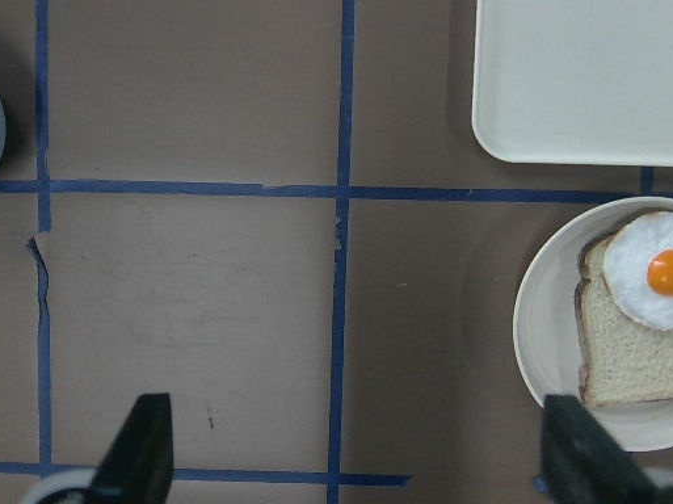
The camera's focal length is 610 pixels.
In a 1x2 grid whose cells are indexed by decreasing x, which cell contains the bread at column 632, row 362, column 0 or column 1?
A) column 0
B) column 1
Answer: A
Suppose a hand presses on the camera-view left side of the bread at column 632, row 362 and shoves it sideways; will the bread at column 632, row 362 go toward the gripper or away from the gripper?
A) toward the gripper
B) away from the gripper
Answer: B
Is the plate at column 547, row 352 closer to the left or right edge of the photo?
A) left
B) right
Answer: B
